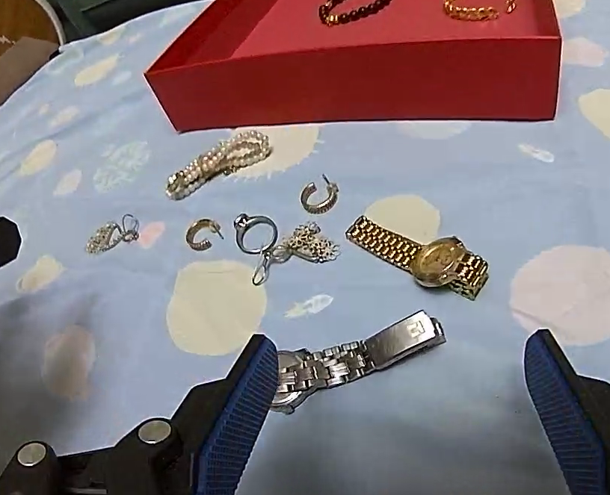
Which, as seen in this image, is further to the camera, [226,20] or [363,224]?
[226,20]

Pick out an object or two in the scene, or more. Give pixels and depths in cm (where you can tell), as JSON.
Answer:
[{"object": "gold bracelet", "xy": [480, 1]}, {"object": "red tray", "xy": [367, 90], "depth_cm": 22.5}, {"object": "dark bead bracelet", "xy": [355, 1]}, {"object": "silver watch", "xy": [355, 358], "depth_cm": 16.3}, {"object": "gold watch", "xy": [423, 257], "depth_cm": 17.5}, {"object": "pearl bracelet", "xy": [217, 162]}]

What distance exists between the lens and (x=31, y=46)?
0.577 meters

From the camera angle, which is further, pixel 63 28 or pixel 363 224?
pixel 63 28

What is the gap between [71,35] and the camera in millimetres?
1198

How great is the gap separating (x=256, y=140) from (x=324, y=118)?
4.2cm

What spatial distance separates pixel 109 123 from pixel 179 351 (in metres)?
0.241

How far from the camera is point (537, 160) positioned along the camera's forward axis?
0.191 meters

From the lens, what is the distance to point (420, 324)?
153mm

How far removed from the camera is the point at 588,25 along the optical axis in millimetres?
241

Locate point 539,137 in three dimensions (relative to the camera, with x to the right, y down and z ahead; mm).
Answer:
(113, -54, 199)

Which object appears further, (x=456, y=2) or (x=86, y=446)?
(x=456, y=2)

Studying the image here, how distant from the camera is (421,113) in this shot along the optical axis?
0.742 feet

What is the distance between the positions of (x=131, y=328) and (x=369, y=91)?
0.168m

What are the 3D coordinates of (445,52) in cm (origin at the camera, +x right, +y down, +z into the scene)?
(6.2, -9.0, 19.1)

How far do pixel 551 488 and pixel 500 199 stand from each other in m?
0.122

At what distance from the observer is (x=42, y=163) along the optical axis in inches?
14.05

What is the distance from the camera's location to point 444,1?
0.967 feet
